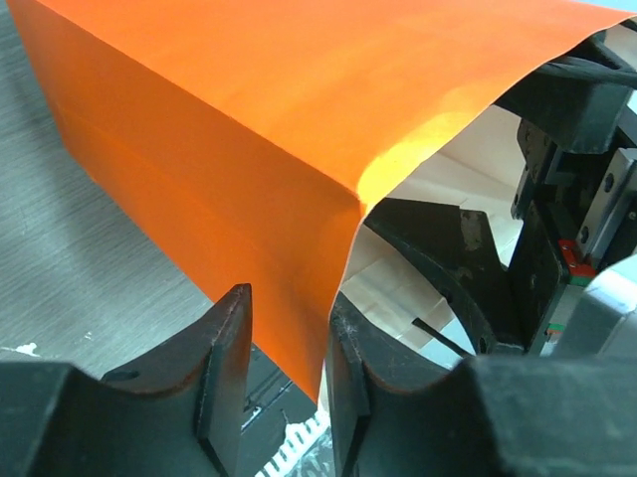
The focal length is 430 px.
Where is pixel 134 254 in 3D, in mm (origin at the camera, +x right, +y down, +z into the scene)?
(-142, 13, 324)

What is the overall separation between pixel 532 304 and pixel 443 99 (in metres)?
0.096

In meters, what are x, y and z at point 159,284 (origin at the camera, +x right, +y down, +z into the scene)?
(-0.126, 0.037, 0.335)

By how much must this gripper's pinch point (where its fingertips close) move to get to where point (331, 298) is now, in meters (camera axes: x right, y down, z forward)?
(0.015, -0.002, -0.029)

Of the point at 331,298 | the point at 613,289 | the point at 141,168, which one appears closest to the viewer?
the point at 613,289

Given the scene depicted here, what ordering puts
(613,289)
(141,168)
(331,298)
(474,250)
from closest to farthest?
(613,289) → (331,298) → (141,168) → (474,250)

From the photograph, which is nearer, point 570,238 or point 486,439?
point 486,439

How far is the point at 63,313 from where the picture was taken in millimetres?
293

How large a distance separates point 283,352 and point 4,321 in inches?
8.91

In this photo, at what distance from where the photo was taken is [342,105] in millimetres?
118

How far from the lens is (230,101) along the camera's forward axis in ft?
0.407

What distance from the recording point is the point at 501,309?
0.187 metres

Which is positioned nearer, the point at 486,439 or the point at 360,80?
the point at 486,439

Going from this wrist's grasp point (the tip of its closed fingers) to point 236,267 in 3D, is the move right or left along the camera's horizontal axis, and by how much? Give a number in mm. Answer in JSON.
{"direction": "left", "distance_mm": 19}

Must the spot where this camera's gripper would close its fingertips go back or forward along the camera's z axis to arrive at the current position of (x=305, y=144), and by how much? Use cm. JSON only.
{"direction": "back", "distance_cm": 3.9}

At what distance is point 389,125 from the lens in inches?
4.37

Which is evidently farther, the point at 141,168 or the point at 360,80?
the point at 141,168

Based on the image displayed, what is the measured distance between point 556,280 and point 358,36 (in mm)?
106

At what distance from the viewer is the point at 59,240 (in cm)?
29.3

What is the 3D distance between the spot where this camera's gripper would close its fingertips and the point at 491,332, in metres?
0.088

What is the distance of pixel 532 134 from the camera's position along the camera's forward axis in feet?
0.636

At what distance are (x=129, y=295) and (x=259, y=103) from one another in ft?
0.821

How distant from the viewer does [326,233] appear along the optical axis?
11.2 cm

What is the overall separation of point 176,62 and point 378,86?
0.227 ft

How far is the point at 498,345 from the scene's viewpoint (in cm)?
17.3

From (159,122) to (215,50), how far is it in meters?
0.033

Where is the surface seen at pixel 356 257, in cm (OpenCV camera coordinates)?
(2.1, 1.1, 23.8)
